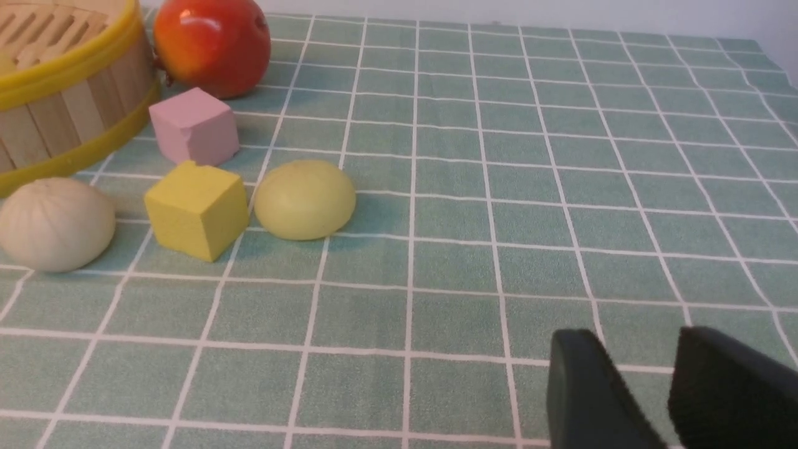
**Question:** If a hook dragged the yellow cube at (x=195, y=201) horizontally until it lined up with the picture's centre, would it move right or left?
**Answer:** right

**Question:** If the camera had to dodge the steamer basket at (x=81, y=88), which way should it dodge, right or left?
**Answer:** right

